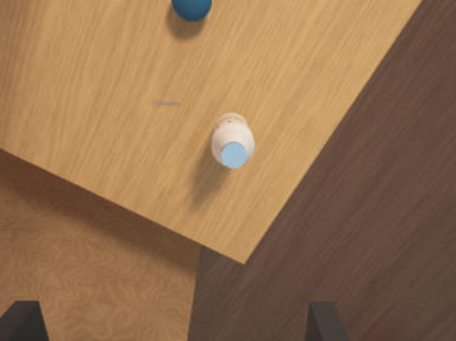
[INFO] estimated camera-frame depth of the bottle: 15 inches.
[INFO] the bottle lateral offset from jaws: 1 inch right.
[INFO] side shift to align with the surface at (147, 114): 4 inches left.
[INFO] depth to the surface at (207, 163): 22 inches.
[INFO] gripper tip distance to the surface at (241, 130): 12 inches.
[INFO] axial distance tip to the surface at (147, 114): 17 inches.
